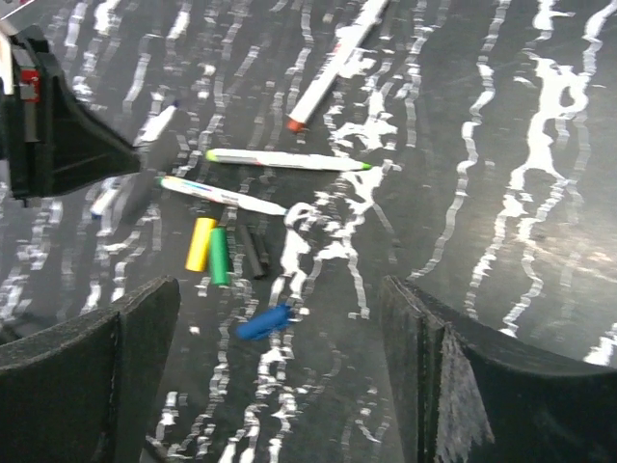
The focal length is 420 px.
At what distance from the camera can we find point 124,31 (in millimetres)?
422

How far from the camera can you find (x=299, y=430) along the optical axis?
269 millimetres

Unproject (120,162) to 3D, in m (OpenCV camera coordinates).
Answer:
(-0.150, -0.055, 0.330)

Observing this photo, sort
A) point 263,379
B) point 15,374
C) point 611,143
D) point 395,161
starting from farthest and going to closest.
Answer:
point 263,379, point 395,161, point 611,143, point 15,374

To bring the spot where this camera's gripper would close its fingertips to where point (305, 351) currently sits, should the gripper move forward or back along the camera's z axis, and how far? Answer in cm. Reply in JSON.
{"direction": "forward", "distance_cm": 12.6}

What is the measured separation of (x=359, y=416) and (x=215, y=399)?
112mm

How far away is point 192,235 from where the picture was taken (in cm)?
33.7

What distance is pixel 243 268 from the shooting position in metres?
0.309

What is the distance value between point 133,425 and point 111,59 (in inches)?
16.73

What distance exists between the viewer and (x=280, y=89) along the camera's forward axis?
1.041 ft

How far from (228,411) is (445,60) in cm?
27.7

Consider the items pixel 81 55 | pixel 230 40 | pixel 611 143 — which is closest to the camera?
pixel 611 143

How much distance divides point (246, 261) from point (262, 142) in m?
0.091

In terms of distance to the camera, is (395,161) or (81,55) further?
(81,55)

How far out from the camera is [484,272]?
232 mm

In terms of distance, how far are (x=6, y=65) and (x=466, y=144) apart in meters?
0.265

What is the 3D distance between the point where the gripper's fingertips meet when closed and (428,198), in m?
0.139

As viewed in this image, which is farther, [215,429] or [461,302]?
[215,429]

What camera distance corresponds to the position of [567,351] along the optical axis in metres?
0.208

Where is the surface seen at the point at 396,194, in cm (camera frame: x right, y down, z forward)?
(5.5, -2.3, 26.2)

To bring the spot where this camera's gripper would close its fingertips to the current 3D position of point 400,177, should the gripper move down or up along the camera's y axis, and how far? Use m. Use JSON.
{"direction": "up", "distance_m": 0.052}

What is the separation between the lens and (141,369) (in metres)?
0.111

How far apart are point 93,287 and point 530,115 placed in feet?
1.239

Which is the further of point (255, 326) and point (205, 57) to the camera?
point (205, 57)

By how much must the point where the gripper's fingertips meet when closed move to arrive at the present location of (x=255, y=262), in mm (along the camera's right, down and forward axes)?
(-26, 3, 145)

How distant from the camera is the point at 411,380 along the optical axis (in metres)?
0.109

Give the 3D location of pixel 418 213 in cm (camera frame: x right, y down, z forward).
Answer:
(6.6, -1.1, 25.4)
